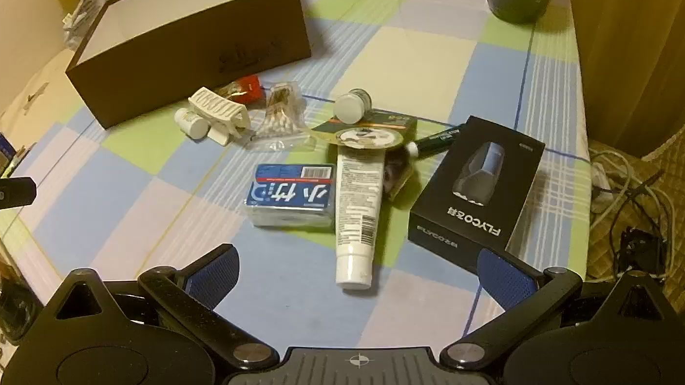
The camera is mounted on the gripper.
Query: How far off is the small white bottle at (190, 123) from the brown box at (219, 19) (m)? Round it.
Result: ~0.13 meters
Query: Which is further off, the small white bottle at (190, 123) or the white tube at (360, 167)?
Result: It would be the small white bottle.
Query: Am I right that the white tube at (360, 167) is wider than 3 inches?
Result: No
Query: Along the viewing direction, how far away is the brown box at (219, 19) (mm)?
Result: Roughly 407 millimeters.
